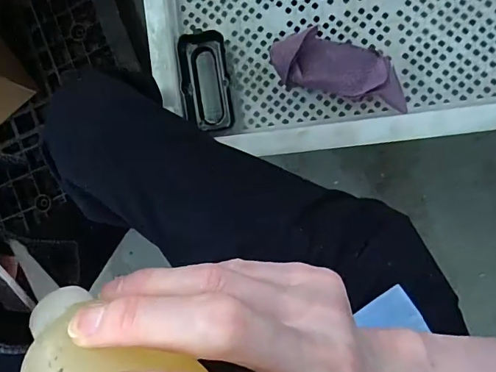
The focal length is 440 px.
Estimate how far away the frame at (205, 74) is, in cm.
47.7
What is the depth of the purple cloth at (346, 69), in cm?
45.5
